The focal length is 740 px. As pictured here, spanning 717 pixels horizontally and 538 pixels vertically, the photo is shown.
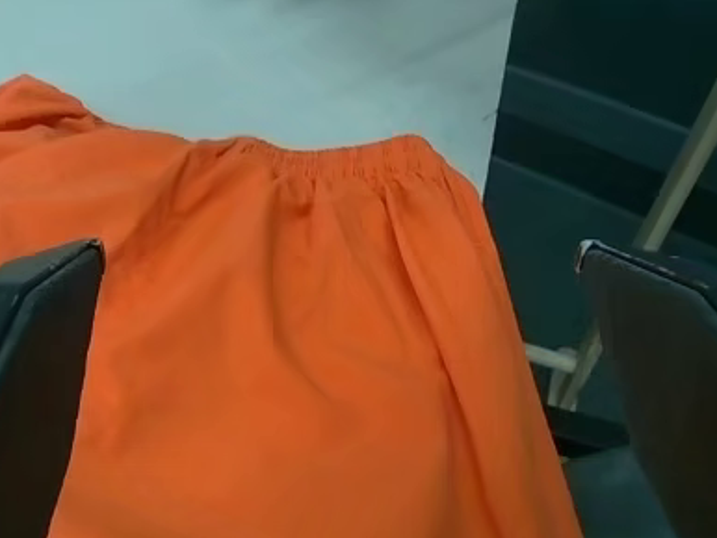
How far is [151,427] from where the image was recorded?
26.1 cm

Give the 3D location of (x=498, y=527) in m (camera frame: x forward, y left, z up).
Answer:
(0.266, -0.048, -0.090)

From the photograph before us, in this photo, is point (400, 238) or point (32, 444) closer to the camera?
point (32, 444)

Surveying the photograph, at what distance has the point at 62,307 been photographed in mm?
85

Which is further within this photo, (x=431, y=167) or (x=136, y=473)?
(x=431, y=167)

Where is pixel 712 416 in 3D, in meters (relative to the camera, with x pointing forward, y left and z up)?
(0.081, -0.037, -0.015)

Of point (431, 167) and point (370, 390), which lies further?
point (431, 167)

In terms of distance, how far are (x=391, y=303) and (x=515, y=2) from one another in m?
0.32

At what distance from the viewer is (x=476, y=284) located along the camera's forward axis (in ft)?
1.03

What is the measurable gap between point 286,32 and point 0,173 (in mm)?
244

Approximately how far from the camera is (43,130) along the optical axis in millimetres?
346

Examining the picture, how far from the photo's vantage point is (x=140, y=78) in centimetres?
43.5

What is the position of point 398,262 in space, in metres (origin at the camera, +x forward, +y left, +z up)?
(0.325, -0.016, 0.003)

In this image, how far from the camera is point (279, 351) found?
28.7 cm

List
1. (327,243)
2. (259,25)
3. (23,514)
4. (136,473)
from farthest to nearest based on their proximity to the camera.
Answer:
(259,25)
(327,243)
(136,473)
(23,514)

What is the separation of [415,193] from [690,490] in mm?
266

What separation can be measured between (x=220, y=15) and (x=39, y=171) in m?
0.23

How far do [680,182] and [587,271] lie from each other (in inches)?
30.94

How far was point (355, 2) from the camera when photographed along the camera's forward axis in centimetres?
52.3

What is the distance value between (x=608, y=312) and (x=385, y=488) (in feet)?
0.56

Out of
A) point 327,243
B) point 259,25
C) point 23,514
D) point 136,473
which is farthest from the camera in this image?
point 259,25

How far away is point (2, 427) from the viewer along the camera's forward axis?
67 millimetres

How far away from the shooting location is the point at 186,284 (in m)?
0.29
